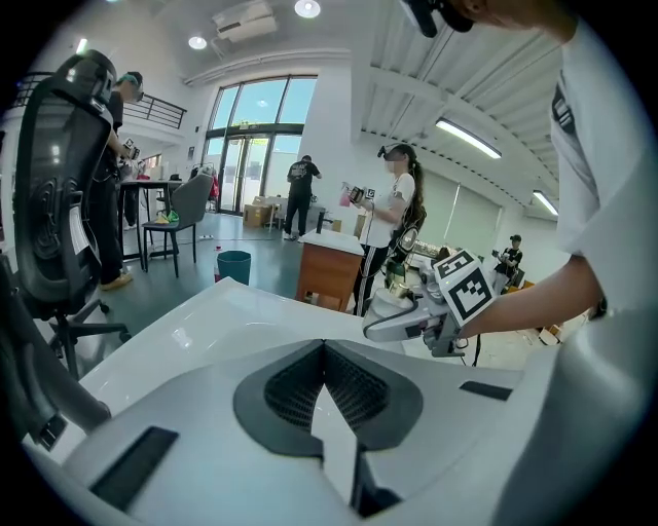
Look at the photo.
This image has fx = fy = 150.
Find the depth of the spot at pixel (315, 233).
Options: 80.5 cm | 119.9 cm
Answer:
119.9 cm
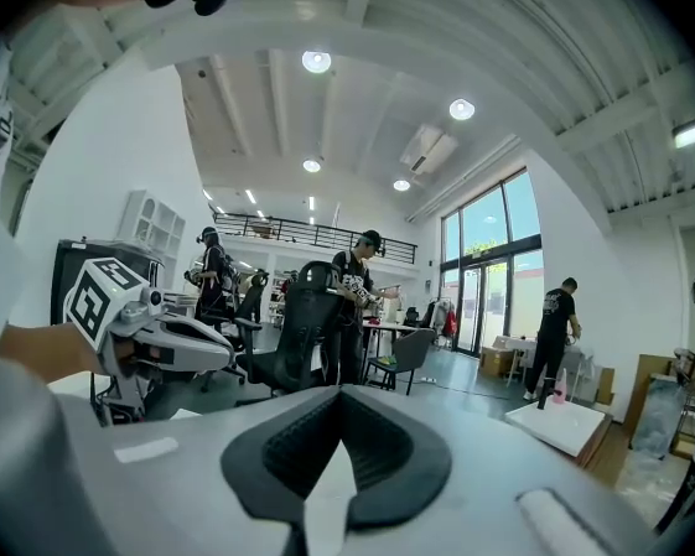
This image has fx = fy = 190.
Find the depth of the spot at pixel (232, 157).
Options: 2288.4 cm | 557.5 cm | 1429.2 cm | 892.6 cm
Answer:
557.5 cm
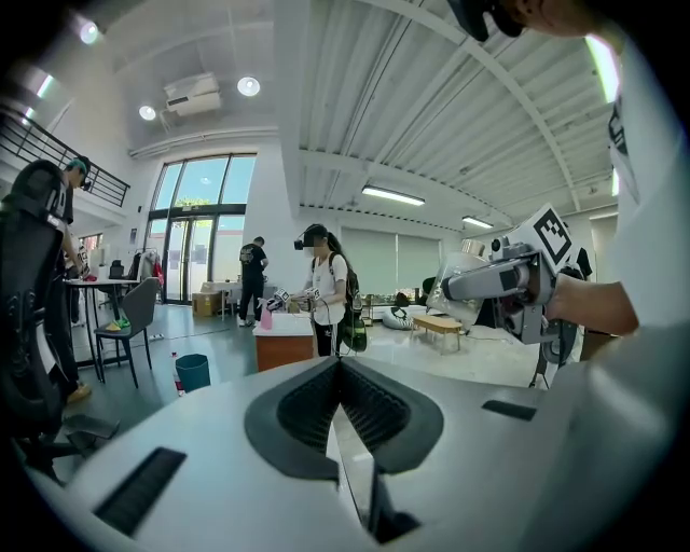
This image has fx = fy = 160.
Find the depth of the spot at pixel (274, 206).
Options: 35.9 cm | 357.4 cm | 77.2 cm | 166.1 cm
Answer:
357.4 cm
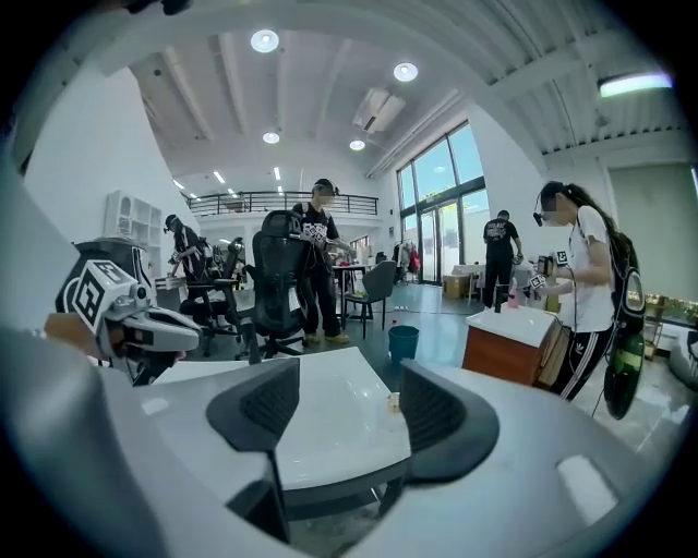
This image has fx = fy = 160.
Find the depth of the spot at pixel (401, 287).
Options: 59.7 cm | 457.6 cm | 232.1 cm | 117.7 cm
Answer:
457.6 cm
